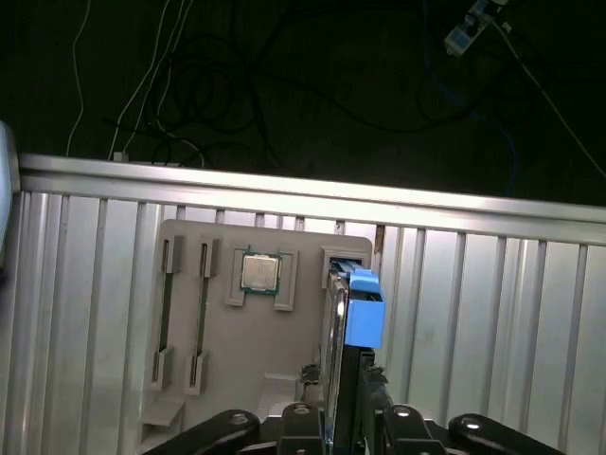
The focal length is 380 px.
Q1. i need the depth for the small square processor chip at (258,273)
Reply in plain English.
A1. Seen from the camera, the small square processor chip at (258,273) lies at a depth of 35.2 cm.

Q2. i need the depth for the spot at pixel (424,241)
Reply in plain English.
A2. Seen from the camera, the spot at pixel (424,241) lies at a depth of 36.9 cm.

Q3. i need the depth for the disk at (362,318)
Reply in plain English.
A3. Seen from the camera, the disk at (362,318) lies at a depth of 21.1 cm.

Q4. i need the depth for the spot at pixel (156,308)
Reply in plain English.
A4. Seen from the camera, the spot at pixel (156,308) lies at a depth of 36.2 cm.

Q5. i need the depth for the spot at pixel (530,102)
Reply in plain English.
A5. Seen from the camera, the spot at pixel (530,102) lies at a depth of 117.5 cm.

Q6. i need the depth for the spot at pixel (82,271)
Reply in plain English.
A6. Seen from the camera, the spot at pixel (82,271) lies at a depth of 37.7 cm.

